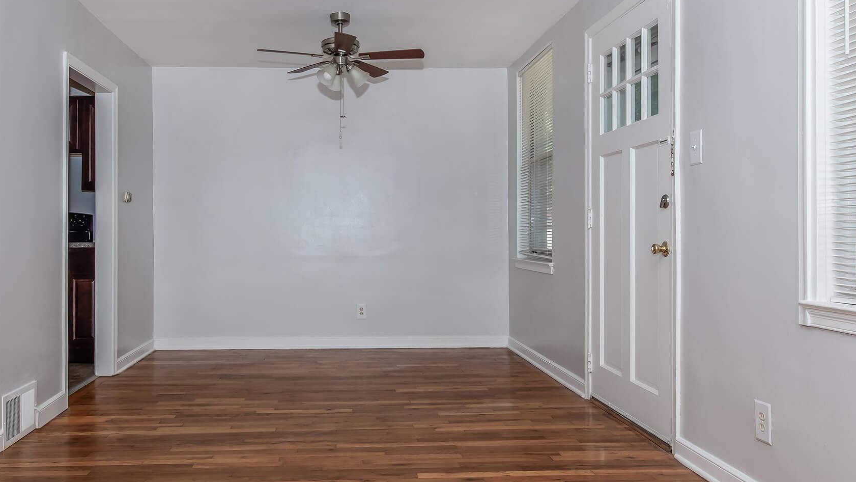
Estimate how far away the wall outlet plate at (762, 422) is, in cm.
244.5
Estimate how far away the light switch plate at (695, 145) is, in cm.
287.5
